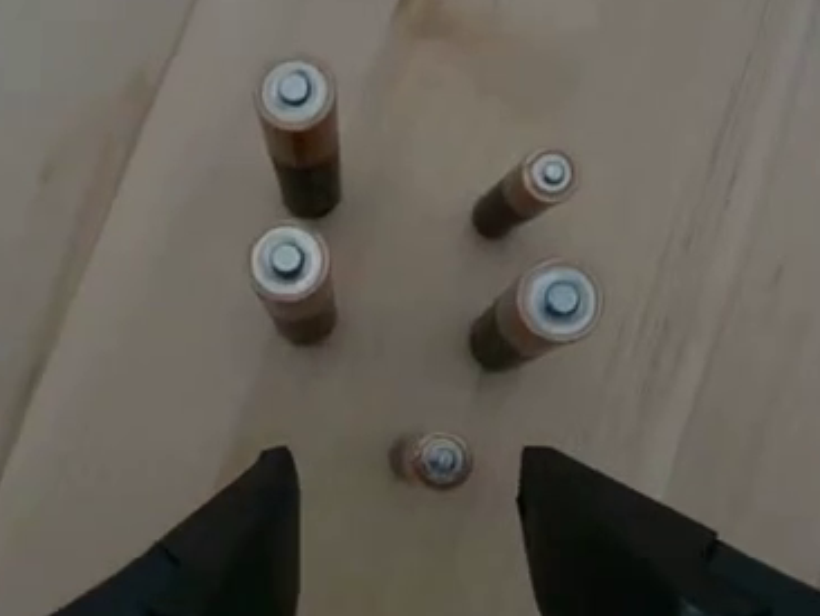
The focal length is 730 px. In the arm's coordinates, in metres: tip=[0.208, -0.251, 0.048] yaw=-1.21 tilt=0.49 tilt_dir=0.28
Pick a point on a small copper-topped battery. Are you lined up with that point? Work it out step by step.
Small copper-topped battery: pixel (534, 187)
Where the gripper would land: (369, 478)
Error right in the picture ≈ 0.024 m
Error up in the picture ≈ 0.050 m
Picture right, in the arm's axes = (cos(yaw), sin(yaw)) = (cos(-1.21), sin(-1.21)) = (0.353, -0.936)
Picture up, in the arm's axes = (-sin(yaw), cos(yaw)) = (0.936, 0.353)
Move = error right · picture right + error up · picture up = 0.024 · (0.353, -0.936) + 0.050 · (0.936, 0.353) = (0.055, -0.005) m
New position = tip + move = (0.208, -0.251) + (0.055, -0.005) = (0.263, -0.256) m
Length of the move = √(0.055² + (-0.005)²) = 0.055 m
Lined up (within 0.02 m)? 0.055 ≥ 0.02, so no
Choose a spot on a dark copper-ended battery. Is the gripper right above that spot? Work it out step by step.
Dark copper-ended battery: pixel (290, 263)
Where the gripper would land: (369, 478)
Error right in the picture ≈ -0.017 m
Error up in the picture ≈ 0.034 m
Picture right, in the arm's axes = (cos(yaw), sin(yaw)) = (cos(-1.21), sin(-1.21)) = (0.353, -0.936)
Picture up, in the arm's axes = (-sin(yaw), cos(yaw)) = (0.936, 0.353)
Move = error right · picture right + error up · picture up = -0.017 · (0.353, -0.936) + 0.034 · (0.936, 0.353) = (0.026, 0.028) m
New position = tip + move = (0.208, -0.251) + (0.026, 0.028) = (0.234, -0.223) m
Length of the move = √(0.026² + 0.028²) = 0.038 m
Lined up (within 0.02 m)? 0.038 ≥ 0.02, so no
